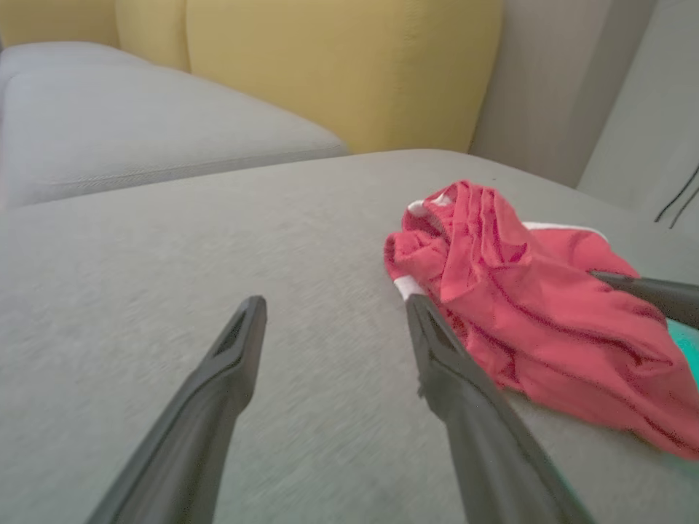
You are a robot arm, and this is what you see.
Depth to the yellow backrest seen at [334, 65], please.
approx. 787mm
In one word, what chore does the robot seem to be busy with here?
Laundry
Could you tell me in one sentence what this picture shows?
Two dark gripper fingers reach over a grey surface where a crumpled red cloth item with white trim lies, with grey and yellow cushions in the background and another dark tool touching the cloth from the right.
